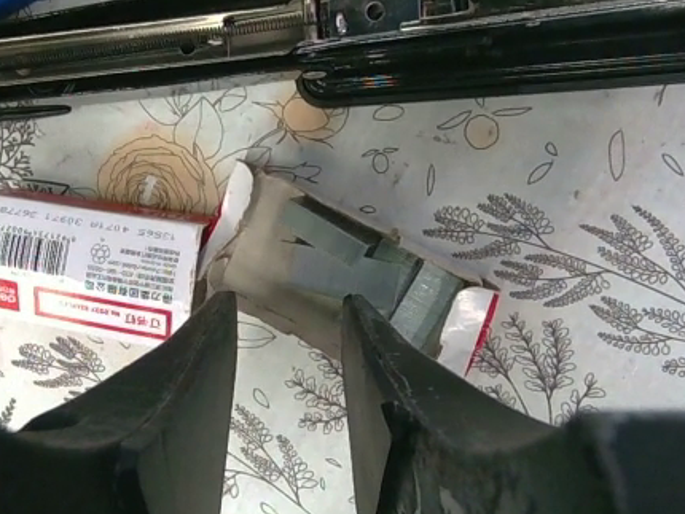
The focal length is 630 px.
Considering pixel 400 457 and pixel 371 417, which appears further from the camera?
pixel 371 417

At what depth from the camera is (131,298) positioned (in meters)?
0.17

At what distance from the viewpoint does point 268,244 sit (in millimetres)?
175

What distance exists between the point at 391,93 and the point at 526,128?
0.04 m

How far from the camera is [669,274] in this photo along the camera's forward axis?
0.559ft

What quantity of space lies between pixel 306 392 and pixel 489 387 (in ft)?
0.17

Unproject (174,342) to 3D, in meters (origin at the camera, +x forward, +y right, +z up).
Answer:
(0.108, -0.030, -0.015)

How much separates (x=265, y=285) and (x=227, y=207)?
0.081 feet

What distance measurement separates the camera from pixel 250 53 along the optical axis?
0.15 m

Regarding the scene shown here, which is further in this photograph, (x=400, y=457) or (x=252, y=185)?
(x=252, y=185)

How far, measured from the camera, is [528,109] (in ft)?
0.55

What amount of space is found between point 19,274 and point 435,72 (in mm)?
130

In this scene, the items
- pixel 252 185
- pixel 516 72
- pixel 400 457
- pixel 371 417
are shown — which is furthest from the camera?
pixel 252 185

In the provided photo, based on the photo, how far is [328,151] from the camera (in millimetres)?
177

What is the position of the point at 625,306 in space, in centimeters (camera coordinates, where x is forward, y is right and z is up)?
(17.3, 7.5, -1.3)

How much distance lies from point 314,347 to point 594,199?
0.09 m

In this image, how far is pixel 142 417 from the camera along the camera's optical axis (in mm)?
76

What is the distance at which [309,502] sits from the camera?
0.20 meters

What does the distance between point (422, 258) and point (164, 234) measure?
0.07 meters

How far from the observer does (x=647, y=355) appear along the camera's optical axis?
0.17 metres

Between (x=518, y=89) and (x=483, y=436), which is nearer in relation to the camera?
(x=483, y=436)

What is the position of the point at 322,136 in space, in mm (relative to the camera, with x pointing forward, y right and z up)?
(176, -6, 34)

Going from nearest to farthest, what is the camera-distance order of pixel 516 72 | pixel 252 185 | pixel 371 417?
pixel 371 417, pixel 516 72, pixel 252 185
